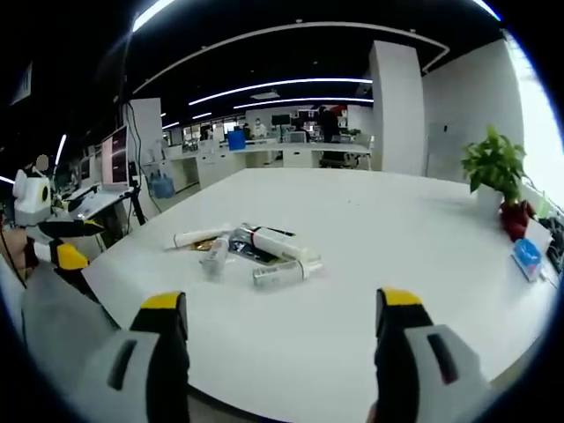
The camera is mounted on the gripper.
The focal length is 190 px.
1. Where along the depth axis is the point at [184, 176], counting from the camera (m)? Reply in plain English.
The range from the camera to the point at [184, 176] is 3.58 metres.
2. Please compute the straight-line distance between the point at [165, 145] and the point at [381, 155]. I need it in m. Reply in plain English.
The real-world distance between the point at [165, 145] and the point at [381, 155] is approximately 4.38 metres.
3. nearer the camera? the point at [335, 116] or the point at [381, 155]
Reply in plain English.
Between the point at [335, 116] and the point at [381, 155], the one that comes first in depth is the point at [381, 155].
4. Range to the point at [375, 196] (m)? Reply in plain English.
The estimated depth of the point at [375, 196] from the camera is 0.64 metres.
